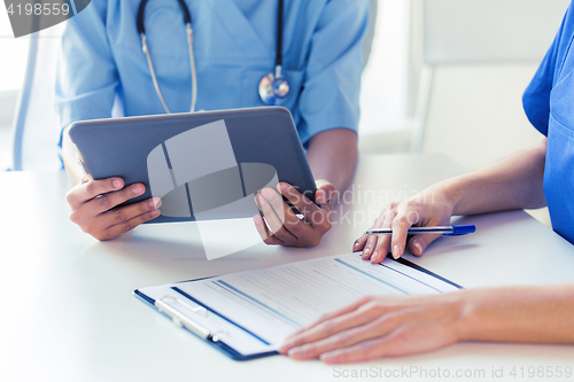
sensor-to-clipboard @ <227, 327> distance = 0.64 m
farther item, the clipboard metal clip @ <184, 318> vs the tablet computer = The tablet computer
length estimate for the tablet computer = 0.23 m
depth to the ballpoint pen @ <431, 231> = 0.80 m
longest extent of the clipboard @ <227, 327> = 0.28 m
